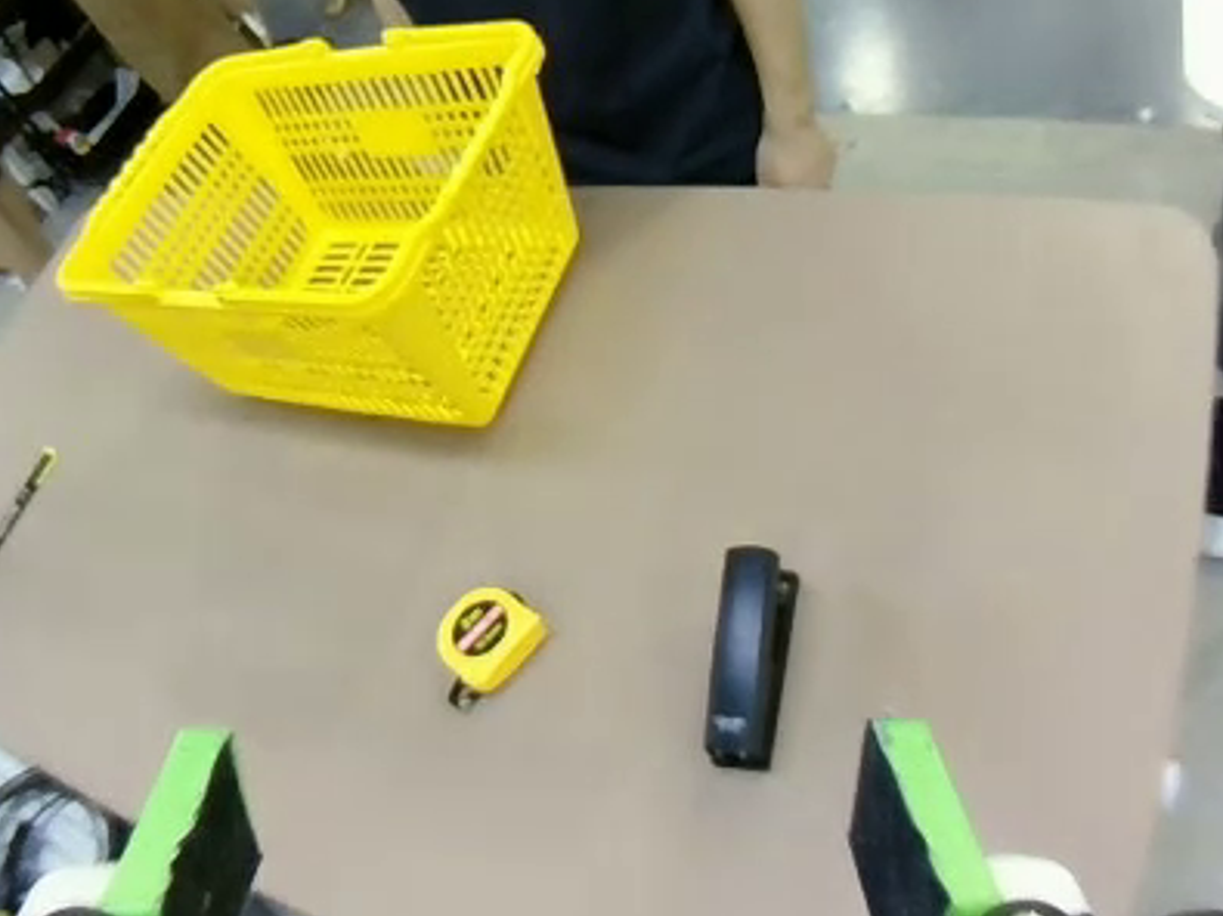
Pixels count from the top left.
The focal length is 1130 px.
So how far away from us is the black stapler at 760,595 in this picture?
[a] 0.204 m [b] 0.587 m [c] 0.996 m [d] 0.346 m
b
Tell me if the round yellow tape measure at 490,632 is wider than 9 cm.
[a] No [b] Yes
a
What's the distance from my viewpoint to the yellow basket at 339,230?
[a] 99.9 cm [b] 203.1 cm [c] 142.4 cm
a
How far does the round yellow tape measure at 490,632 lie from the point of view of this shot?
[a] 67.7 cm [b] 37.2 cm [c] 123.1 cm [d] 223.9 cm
a
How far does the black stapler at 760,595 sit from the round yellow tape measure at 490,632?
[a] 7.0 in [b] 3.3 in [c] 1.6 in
a
